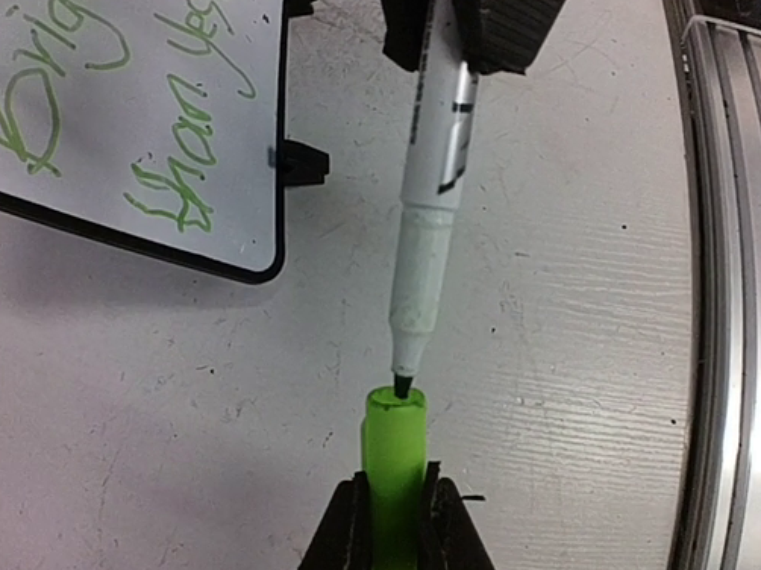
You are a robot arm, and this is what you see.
With y measured upward from the image's bottom edge, which of the slim green marker at [394, 425] or the white marker at [435, 164] comes first when sorting by y ascending? -> the slim green marker
If a loop walks image rows from top to bottom, which of the white marker at [435, 164] or the slim green marker at [394, 425] does it hit last? -> the slim green marker
